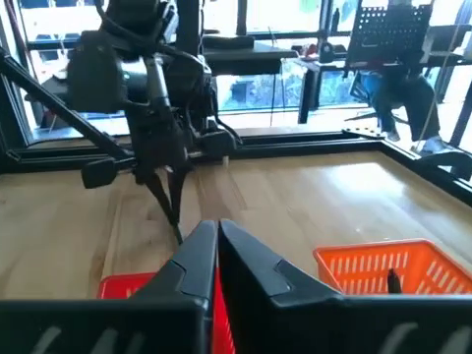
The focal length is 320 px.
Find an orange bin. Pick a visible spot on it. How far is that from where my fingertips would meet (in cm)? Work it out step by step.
Where the fingertips would meet: pixel (220, 231), depth: about 10.9 cm
Orange bin: pixel (354, 265), depth: about 29.1 cm
Ahead = object depth - fingertip depth = 29.1 - 10.9 = 18.2 cm
Right of the fingertips: about 14.1 cm
Down from the fingertips: about 6.3 cm
Distance = sqrt(ahead^2 + right^2 + down^2) = sqrt(18.2^2 + 14.1^2 + 6.3^2) = 23.9 cm
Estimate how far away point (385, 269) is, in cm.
29.5
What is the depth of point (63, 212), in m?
0.454
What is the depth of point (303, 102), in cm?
256.9
